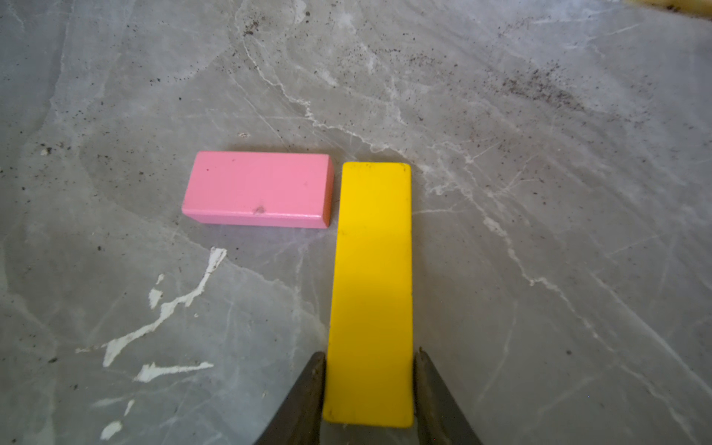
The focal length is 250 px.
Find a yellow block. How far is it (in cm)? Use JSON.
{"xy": [369, 354], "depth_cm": 8.7}
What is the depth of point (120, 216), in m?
0.12
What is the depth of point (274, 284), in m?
0.11
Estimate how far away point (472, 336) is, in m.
0.10
